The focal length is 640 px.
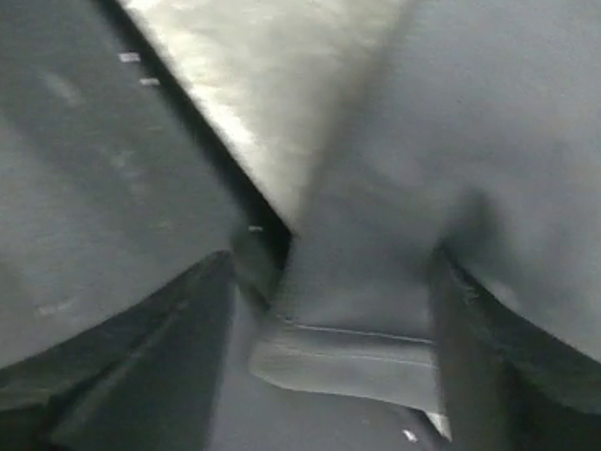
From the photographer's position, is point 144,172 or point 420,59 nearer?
point 420,59

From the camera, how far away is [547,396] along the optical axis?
69 millimetres

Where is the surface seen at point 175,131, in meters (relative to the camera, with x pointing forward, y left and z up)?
(0.142, 0.027, 0.021)

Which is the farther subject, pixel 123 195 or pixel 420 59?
pixel 123 195

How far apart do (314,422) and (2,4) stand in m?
0.126

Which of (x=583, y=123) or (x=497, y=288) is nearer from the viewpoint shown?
(x=583, y=123)

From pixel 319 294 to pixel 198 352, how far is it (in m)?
0.042

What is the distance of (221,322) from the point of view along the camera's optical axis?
0.133m

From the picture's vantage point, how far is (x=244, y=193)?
14.8 centimetres

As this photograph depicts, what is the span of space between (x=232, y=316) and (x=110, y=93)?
0.190ft

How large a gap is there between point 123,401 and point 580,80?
9.9 cm

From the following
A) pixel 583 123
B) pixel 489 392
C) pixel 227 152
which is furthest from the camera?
pixel 227 152

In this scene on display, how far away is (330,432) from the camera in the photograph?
17.8 cm

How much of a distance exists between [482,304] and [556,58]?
0.166ft

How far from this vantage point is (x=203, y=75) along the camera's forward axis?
0.448ft

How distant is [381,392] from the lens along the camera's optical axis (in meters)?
0.161

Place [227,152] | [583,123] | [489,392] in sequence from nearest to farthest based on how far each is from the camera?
[489,392]
[583,123]
[227,152]

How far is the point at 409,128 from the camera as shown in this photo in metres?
0.133

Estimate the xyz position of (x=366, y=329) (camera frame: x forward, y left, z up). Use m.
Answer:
(0.158, -0.016, -0.025)

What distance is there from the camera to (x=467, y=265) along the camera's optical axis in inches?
5.72

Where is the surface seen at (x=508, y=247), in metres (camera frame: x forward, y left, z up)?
(0.141, -0.047, -0.005)

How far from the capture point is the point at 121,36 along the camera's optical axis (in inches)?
5.28

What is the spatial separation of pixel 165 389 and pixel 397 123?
2.75 inches
